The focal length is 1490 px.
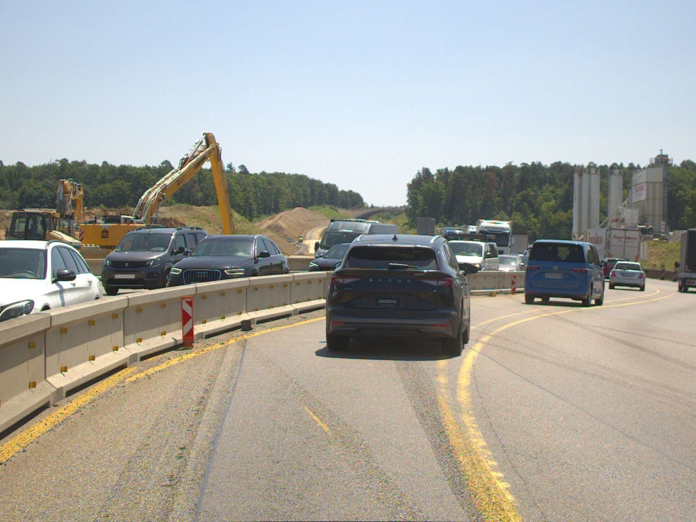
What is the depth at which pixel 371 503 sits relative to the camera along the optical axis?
28.0 ft

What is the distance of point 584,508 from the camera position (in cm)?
869

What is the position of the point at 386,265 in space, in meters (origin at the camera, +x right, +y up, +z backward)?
(0.49, -0.05, -18.87)

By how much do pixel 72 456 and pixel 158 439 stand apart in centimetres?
92

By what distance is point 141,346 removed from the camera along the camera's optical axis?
57.6 ft

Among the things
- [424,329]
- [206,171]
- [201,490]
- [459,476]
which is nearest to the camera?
[201,490]

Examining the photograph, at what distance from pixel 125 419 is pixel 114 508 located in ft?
13.3

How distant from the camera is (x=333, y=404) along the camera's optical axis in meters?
13.6

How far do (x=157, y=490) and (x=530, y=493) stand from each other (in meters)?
2.25

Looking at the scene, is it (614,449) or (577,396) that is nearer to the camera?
(614,449)

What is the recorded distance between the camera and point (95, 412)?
12795mm

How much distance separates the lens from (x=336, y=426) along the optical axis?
1202 centimetres

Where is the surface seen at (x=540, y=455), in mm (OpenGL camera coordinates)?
(1407, -1409, -10898)

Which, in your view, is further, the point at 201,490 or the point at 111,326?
the point at 111,326

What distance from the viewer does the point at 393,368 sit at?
1770cm

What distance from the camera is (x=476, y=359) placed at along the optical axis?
19.3 metres

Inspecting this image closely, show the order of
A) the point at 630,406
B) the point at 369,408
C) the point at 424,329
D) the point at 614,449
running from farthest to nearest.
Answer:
1. the point at 424,329
2. the point at 630,406
3. the point at 369,408
4. the point at 614,449

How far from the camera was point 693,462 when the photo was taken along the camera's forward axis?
10779 millimetres

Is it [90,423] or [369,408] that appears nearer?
[90,423]

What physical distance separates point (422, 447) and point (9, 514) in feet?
12.1

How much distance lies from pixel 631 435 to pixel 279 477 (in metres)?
3.93

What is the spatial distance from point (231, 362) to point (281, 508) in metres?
9.60

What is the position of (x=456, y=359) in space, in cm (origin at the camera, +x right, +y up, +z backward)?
(141, -127, -1924)
